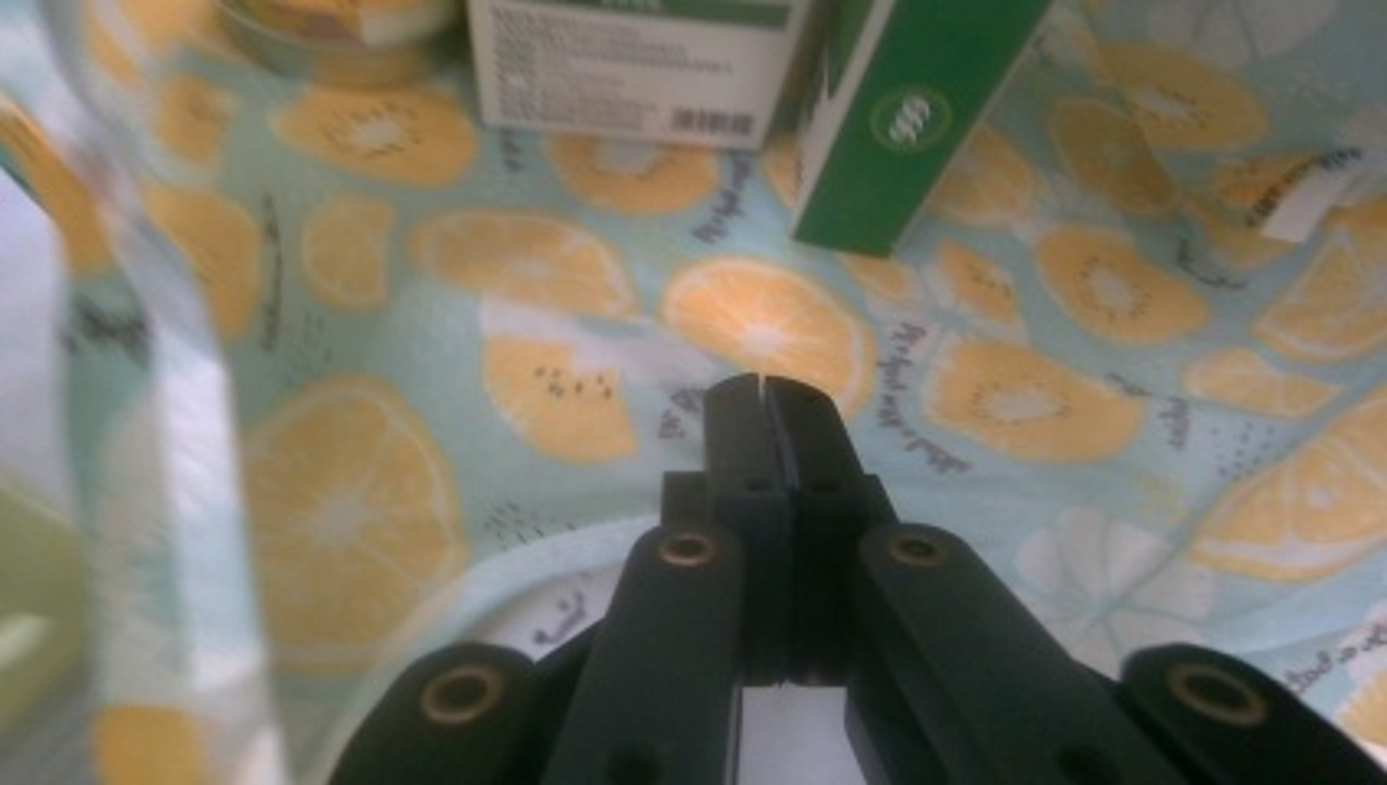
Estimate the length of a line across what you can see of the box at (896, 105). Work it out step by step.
Physical size ≈ 3.6 cm
Opposite edges: (822, 64), (959, 140)
Size in pixels = √((959 - 822)² + (140 - 64)²) = 157 px
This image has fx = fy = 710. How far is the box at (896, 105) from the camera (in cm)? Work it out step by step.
Depth = focal length · physical size / size in pixels = 710 · 3.6 / 157 = 16.3 cm
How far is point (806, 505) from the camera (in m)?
0.083
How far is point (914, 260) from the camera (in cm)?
19.2
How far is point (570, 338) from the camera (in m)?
0.161
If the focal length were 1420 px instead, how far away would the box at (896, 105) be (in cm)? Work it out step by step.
Depth = focal length · physical size / size in pixels = 1420 · 3.6 / 157 = 32.6 cm
